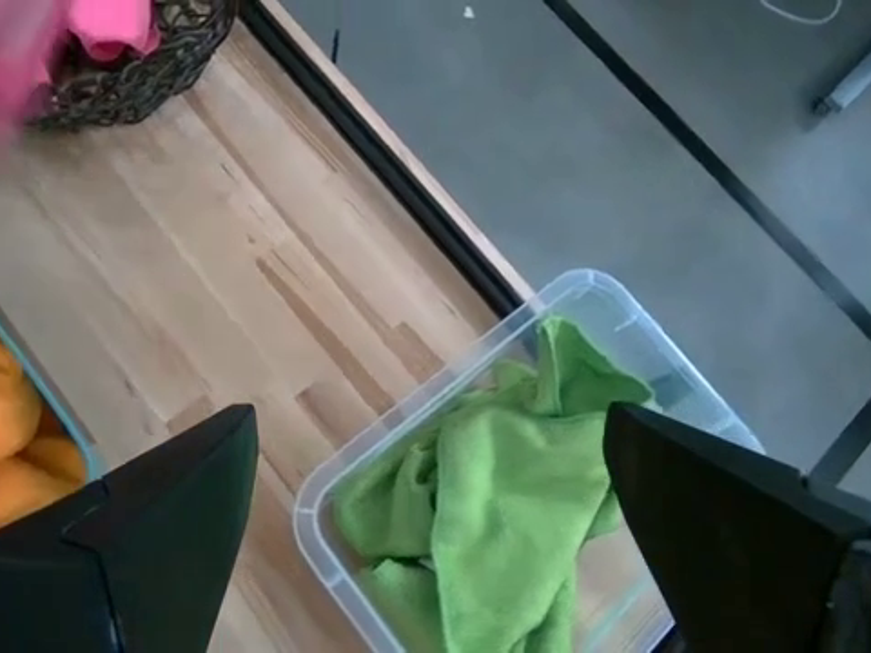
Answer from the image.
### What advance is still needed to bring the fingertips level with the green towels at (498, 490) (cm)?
23.4 cm

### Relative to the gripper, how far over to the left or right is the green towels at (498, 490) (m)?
Right by 0.066 m

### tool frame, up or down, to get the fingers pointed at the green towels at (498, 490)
Down

